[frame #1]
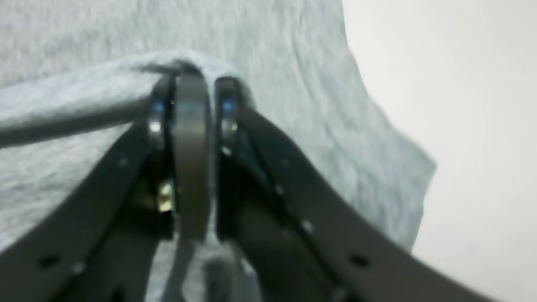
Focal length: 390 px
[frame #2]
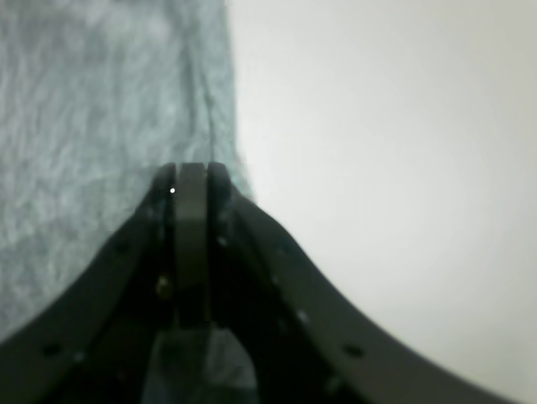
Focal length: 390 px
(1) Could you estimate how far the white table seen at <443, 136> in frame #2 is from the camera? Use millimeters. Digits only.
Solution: 132
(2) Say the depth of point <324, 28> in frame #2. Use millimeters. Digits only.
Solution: 122
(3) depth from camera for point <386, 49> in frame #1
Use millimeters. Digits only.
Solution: 179
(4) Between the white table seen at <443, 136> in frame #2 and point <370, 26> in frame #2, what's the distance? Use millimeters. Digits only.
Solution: 42
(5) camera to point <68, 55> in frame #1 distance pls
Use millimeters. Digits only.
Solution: 181
